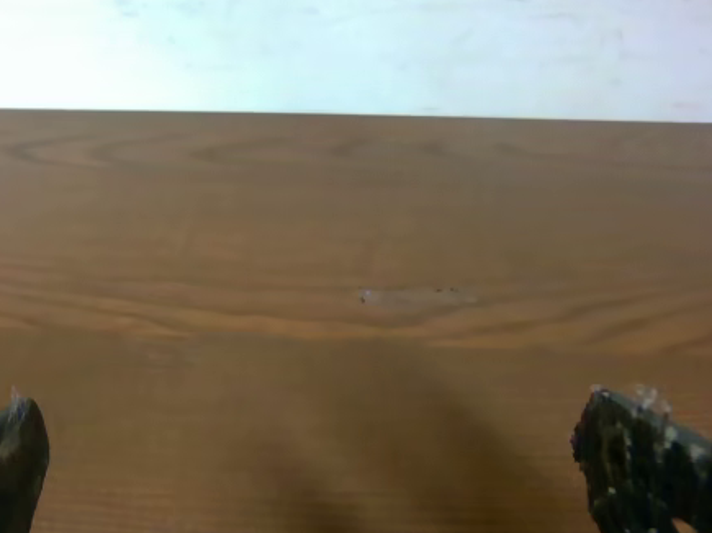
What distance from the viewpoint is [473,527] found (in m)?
0.245

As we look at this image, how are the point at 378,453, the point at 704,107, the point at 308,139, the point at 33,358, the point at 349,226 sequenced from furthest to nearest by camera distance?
the point at 704,107, the point at 308,139, the point at 349,226, the point at 33,358, the point at 378,453

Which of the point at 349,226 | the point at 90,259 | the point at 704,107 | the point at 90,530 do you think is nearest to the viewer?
the point at 90,530

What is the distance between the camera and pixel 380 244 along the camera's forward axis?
406 mm

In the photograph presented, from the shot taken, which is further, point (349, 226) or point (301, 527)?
point (349, 226)

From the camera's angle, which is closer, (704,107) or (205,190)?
(205,190)

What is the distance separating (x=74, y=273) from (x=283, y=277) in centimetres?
15.0

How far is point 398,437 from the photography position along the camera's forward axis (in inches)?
10.97

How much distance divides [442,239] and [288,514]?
0.787 ft

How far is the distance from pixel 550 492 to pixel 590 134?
0.423 metres

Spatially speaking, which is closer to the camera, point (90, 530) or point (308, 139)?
point (90, 530)

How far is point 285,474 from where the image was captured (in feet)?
0.843

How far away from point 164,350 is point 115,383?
0.034m

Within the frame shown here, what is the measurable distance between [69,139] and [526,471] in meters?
0.509

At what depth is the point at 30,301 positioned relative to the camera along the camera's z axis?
0.335 meters

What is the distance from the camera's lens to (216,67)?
21.80 inches

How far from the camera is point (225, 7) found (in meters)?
0.518

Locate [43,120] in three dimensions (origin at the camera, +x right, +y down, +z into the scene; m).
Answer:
(-0.346, -0.162, 0.550)

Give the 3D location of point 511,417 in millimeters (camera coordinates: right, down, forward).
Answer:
(82, 81, 293)

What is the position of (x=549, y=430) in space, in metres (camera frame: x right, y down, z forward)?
(0.100, 0.086, 0.289)

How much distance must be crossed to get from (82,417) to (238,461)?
0.090m

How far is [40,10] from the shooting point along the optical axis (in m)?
0.512

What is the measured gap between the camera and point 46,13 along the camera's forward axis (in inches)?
20.27
